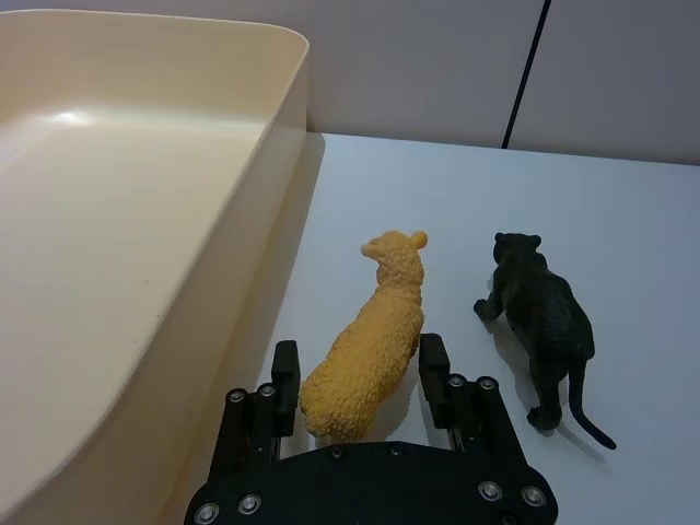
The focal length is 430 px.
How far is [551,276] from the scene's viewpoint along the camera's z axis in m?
0.18

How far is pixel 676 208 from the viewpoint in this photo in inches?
12.05

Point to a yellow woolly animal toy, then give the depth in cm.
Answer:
(372, 335), 16.2 cm

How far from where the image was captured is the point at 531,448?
0.595 ft

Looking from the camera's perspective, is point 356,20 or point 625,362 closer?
point 625,362

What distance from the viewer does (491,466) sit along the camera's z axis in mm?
108

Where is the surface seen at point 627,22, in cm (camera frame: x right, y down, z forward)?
(18.5, -16.0, 28.4)

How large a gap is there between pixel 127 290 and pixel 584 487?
0.24 meters

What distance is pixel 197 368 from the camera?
162 millimetres

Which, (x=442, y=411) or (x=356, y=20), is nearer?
(x=442, y=411)

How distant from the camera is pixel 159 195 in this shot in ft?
0.97

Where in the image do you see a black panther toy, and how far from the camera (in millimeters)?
(541,312), 166 millimeters

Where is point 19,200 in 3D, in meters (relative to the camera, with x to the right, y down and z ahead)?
(-0.221, -0.042, 0.287)

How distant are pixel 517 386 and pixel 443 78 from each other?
235 millimetres

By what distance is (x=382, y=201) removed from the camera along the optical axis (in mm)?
300

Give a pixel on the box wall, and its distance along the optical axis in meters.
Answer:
[256,220], 0.213 meters

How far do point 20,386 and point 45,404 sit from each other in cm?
1.8

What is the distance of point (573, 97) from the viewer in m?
0.32

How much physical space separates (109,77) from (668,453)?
433mm

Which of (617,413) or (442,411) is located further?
(617,413)
